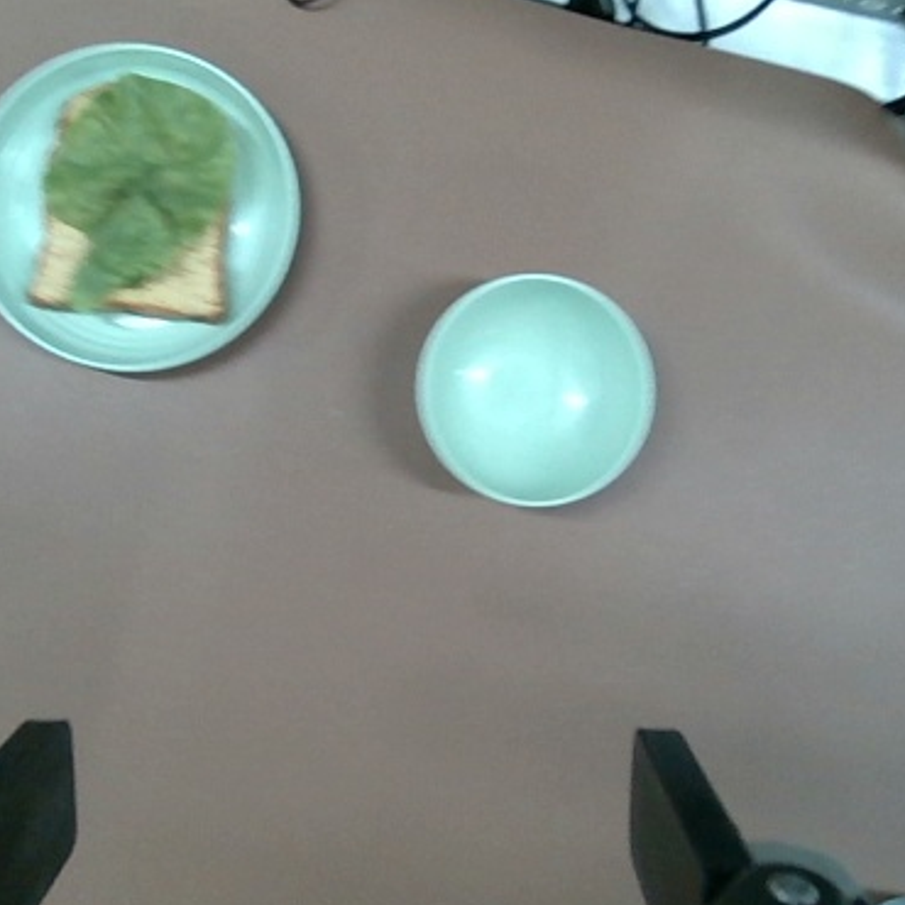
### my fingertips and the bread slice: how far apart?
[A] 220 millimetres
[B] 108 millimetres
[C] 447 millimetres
C

